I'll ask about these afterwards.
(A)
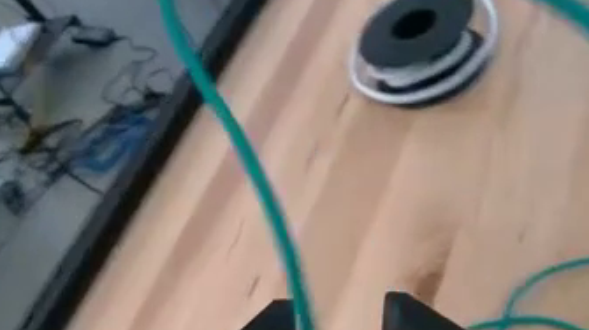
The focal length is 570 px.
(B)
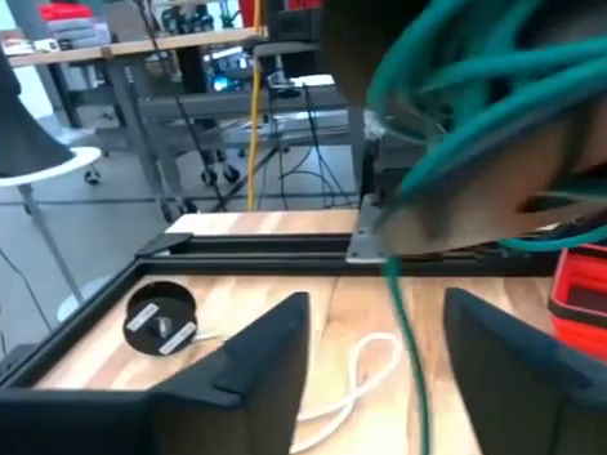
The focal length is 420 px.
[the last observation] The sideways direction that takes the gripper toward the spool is left.
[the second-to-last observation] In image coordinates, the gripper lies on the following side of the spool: left.
